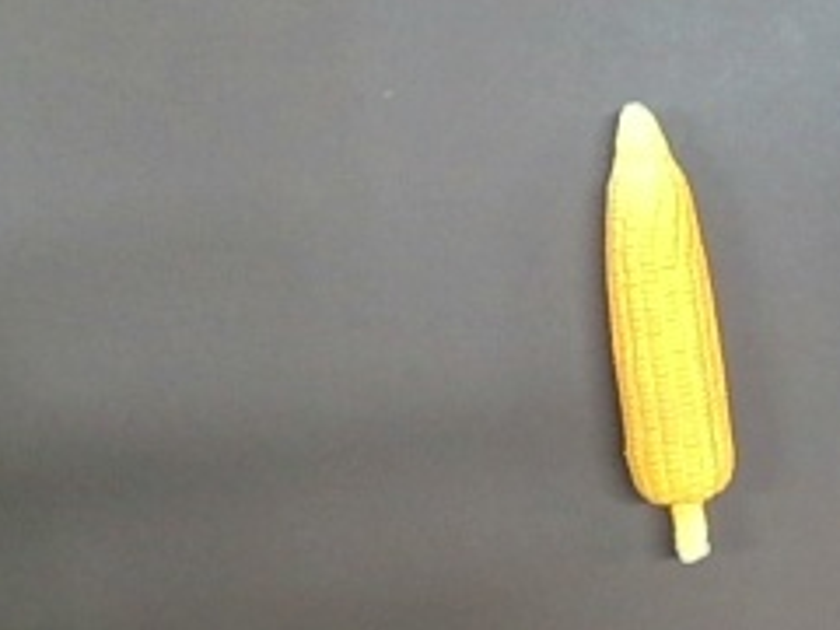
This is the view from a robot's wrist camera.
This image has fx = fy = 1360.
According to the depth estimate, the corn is 601 millimetres from the camera.
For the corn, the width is 45 millimetres.
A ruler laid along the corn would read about 208 millimetres.
